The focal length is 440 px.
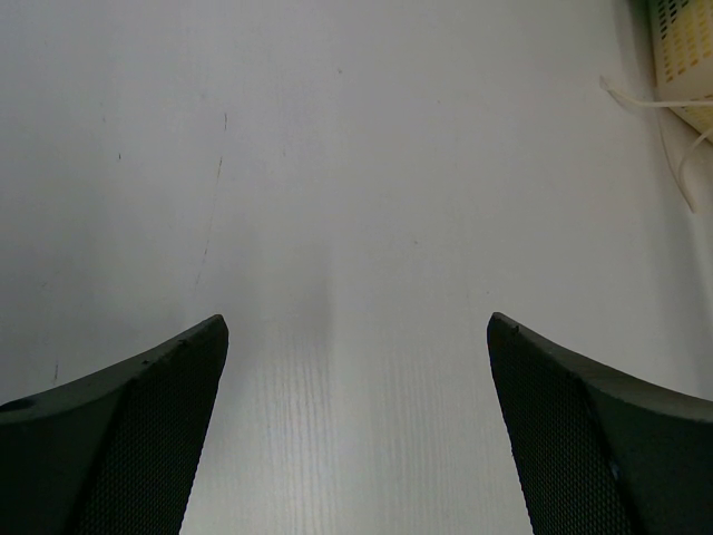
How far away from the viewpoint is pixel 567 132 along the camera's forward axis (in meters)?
0.40

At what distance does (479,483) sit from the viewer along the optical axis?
0.886ft

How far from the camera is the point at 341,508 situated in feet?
0.72

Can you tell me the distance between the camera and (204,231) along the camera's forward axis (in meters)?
0.21

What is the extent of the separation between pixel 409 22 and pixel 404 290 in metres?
0.20

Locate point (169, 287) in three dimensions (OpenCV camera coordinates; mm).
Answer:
(-86, 7, 195)

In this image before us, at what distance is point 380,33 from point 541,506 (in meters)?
0.29

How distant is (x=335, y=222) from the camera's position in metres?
0.25

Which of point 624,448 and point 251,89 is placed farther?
point 251,89

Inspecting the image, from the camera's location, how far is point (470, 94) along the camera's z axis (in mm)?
335

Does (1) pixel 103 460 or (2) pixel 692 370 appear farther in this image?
(2) pixel 692 370

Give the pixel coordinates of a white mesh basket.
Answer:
[684, 50]

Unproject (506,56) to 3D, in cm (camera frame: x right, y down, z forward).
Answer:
(12.6, -18.5, 37.1)

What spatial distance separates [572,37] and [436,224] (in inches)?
12.10

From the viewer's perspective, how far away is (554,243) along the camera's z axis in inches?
14.02

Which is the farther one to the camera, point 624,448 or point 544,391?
point 544,391

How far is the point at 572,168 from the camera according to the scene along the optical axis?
1.290 ft
